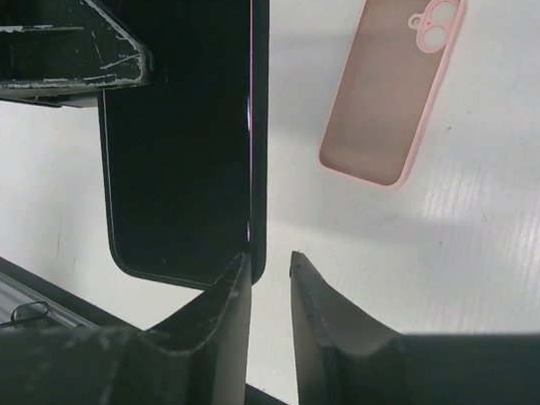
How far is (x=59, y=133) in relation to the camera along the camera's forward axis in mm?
535

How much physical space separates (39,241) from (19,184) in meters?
0.100

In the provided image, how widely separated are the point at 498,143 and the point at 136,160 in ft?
0.775

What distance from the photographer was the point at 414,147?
0.955ft

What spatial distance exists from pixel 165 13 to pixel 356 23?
0.209 m

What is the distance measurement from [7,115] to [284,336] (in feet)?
1.838

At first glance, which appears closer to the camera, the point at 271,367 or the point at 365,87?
the point at 365,87

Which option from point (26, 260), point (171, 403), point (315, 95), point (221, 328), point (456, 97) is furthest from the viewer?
point (26, 260)

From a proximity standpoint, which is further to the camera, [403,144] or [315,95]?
[315,95]

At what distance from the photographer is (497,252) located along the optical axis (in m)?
0.264

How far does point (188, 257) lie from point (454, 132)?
21.6 cm

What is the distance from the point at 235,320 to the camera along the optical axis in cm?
9.1

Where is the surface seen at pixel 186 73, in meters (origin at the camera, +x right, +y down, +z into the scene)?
(-0.032, -0.050, 0.152)

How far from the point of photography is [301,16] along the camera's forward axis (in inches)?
13.45

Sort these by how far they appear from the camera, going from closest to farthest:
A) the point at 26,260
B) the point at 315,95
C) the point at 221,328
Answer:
1. the point at 221,328
2. the point at 315,95
3. the point at 26,260

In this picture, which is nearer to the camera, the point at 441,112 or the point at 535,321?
the point at 535,321

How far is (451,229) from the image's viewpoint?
27.9 cm

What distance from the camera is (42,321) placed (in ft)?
1.762

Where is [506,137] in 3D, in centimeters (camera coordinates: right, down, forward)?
(16.1, -4.4, 26.2)

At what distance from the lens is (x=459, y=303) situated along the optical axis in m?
0.275

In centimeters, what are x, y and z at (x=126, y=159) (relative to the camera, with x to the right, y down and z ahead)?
(-6.1, -1.8, 16.6)

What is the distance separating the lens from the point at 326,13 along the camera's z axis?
0.330 m

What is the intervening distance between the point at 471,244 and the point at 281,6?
0.843 ft
